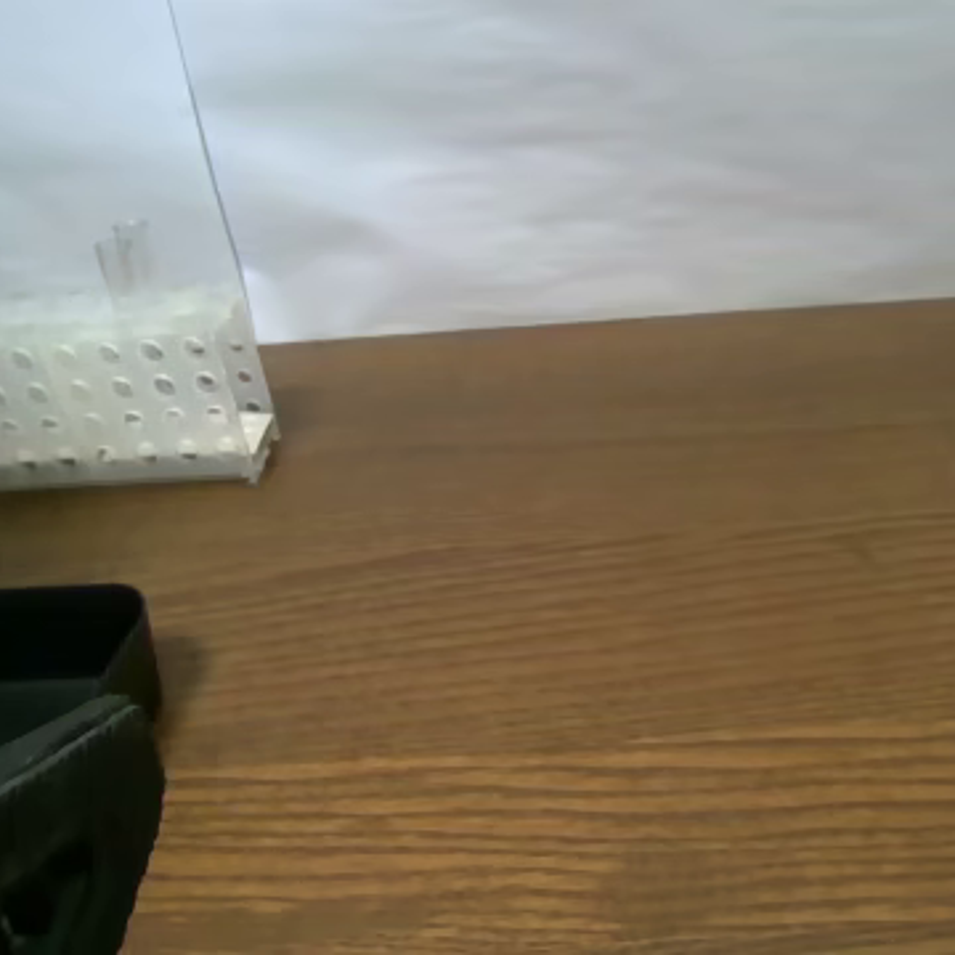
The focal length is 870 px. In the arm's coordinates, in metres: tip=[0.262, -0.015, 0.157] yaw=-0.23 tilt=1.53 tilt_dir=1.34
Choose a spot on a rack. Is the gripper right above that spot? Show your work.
Rack: at (78, 399)
Going straight down, the gripper lands: below the image
Gap right in the image ≈ -0.270 m
Gap up in the image ≈ 0.333 m
Image right, in the arm's axes = (cos(yaw), sin(yaw)) = (cos(-0.23), sin(-0.23)) = (0.974, -0.228)
Image up, in the arm's axes = (-sin(yaw), cos(yaw)) = (0.228, 0.974)
Move = gap right · image right + gap up · image up = -0.270 · (0.974, -0.228) + 0.333 · (0.228, 0.974) = (-0.187, 0.386) m
Goal = tip + move = (0.262, -0.015) + (-0.187, 0.386) = (0.075, 0.371) m
Length of the move = √((-0.187)² + 0.386²) = 0.429 m
Lined up (within 0.02 m)? 0.429 ≥ 0.02, so no
